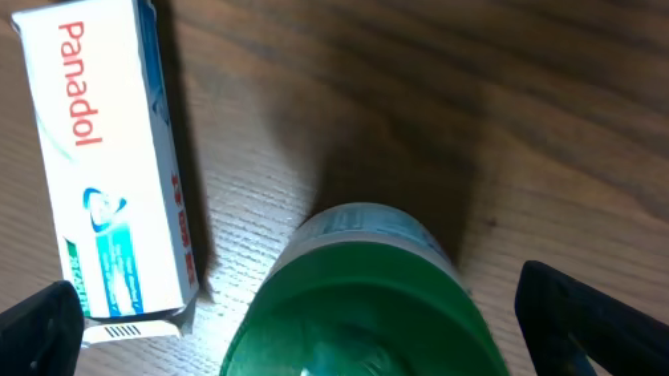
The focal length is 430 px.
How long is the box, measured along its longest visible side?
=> 13.1 centimeters
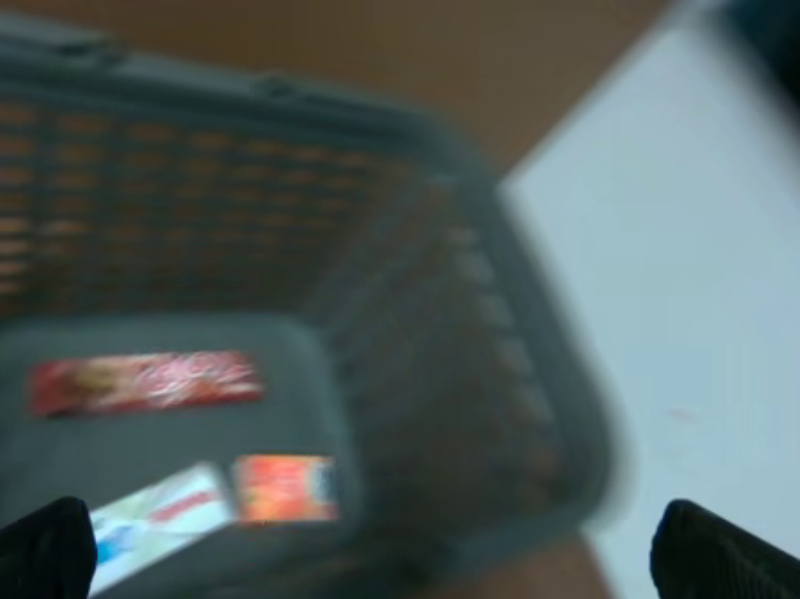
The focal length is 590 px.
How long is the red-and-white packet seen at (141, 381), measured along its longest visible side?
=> 17.2 centimeters
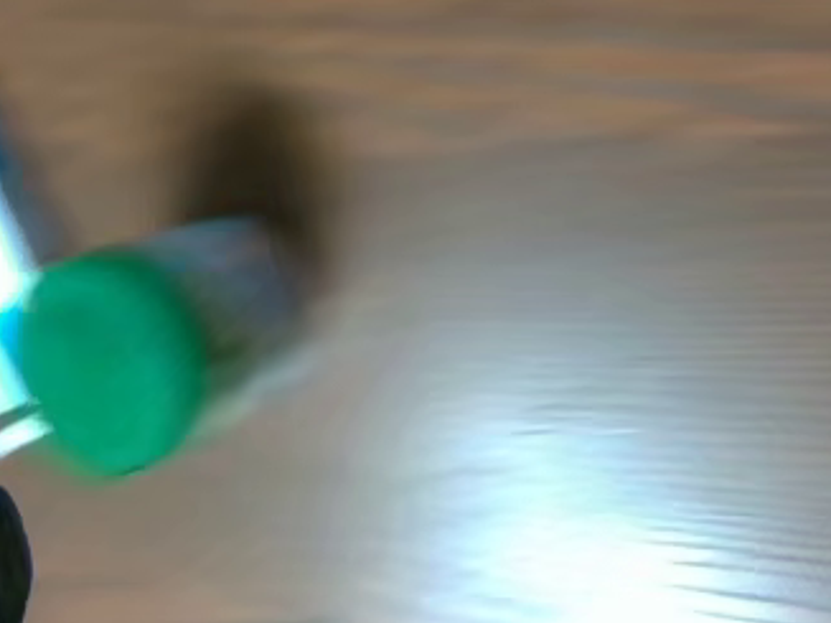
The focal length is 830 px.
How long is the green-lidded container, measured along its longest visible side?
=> 9.0 centimeters
